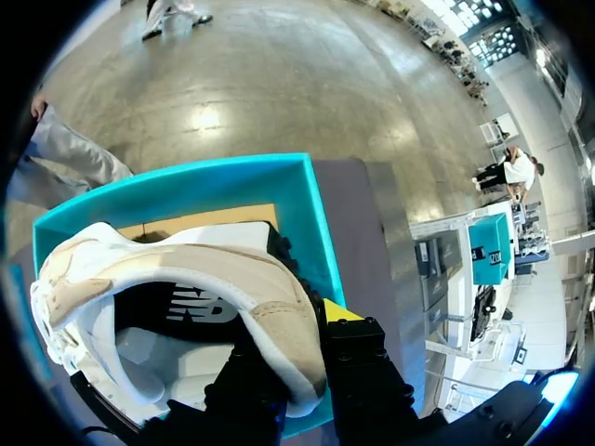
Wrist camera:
Operator: Give me the depth of the point at (309, 109). Use meters.
Robot: 1.33 metres
Operator: What's the depth of the point at (393, 214) in this frame (meters)?
Robot: 0.41 metres
Operator: What's the range from the camera to the point at (443, 90) (meters)?
Robot: 3.18 metres
Operator: Could you tell me how far apart the point at (270, 70) and the point at (309, 109) really are (meters)?
Robot: 0.56 metres
Operator: Work out how far the point at (270, 70) is from the camera's viewpoint. Use meters.
Robot: 1.26 metres
Operator: What's the camera depth reading for the point at (334, 210) (meters)?
Robot: 0.35 metres
